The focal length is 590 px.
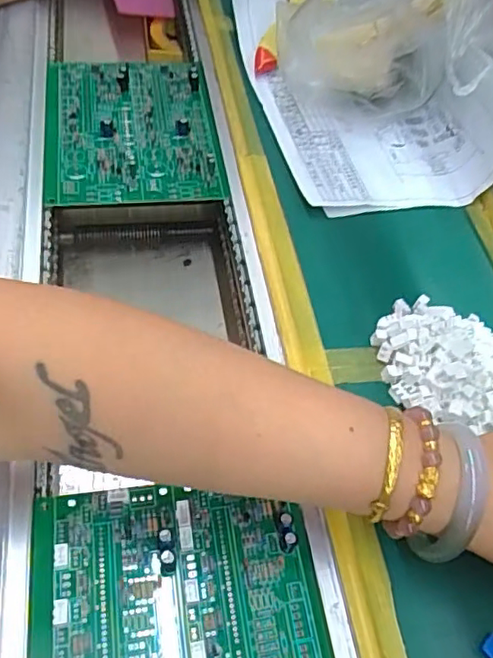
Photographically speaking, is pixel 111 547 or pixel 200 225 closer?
pixel 111 547

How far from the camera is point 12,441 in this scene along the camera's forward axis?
235mm

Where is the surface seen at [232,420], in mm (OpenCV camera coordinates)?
(-5, 36, 236)

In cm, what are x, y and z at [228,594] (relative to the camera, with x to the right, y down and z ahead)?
(-0.9, 13.0, 28.8)

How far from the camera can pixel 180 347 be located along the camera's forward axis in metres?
0.240

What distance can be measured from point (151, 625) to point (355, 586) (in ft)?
0.325

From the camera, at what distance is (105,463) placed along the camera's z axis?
0.802ft

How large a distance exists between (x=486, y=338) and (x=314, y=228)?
14.2 centimetres

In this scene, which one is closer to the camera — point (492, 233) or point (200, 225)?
point (492, 233)

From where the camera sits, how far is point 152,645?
27.2 centimetres

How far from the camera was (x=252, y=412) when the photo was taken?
0.238 meters

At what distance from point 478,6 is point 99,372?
1.201 feet

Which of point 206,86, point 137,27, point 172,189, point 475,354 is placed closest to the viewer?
point 475,354

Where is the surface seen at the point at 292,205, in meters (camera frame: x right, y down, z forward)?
(0.034, -0.091, 0.436)

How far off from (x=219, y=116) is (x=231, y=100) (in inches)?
0.79

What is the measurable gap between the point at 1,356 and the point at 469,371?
25.1 cm

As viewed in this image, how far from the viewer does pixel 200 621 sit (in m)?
0.279

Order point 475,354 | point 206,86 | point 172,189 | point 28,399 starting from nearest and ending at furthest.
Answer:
point 28,399
point 475,354
point 172,189
point 206,86

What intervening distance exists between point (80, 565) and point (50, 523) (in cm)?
2.7

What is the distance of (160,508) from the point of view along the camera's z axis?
1.003 feet

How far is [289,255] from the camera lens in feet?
1.285

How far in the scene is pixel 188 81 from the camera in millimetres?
513
